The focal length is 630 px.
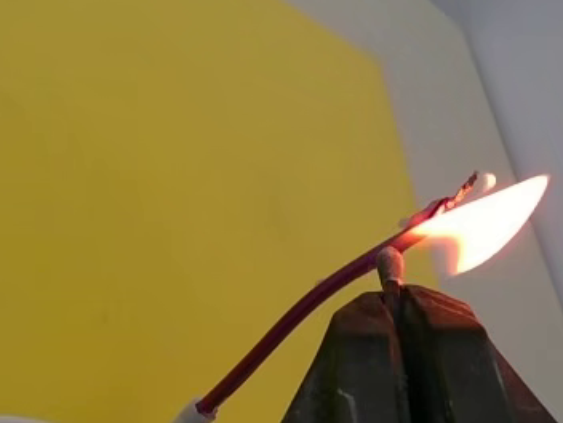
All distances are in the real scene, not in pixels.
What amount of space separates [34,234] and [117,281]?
0.117 ft

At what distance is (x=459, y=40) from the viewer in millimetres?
784

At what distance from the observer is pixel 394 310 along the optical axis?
0.279 ft

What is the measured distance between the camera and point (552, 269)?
2.079 feet

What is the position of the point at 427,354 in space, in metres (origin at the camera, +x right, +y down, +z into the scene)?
(0.017, 0.017, 0.073)

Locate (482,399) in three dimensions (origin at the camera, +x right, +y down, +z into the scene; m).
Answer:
(0.022, 0.020, 0.066)

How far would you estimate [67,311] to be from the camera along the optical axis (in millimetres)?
237

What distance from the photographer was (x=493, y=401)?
66 millimetres

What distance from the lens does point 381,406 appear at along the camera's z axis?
0.067m

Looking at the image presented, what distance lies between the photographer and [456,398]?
0.066 meters

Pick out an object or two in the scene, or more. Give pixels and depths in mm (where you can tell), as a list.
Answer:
- lit match (391, 269): 99 mm
- little flame (483, 223)

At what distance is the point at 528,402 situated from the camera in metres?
0.068
